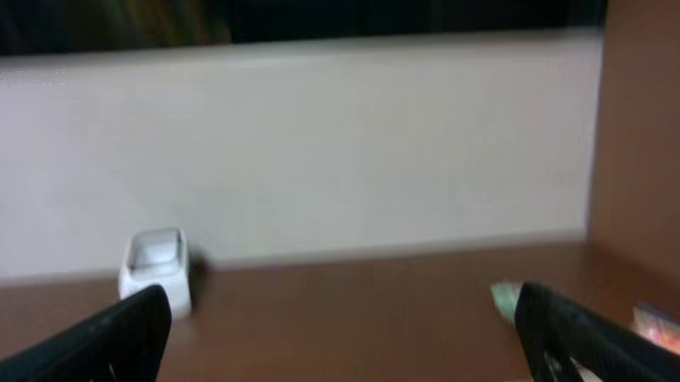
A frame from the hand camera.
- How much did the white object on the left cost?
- I can't tell its price from this picture.
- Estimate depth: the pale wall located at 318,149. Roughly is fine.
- about 60 centimetres
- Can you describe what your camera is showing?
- I see a blurry view of a brown surface with a white object on the left and some small colourful items on the right, in front of a pale upright panel, with my dark gripper fingers at the lower edges.
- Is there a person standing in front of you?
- No, nobody is in view.
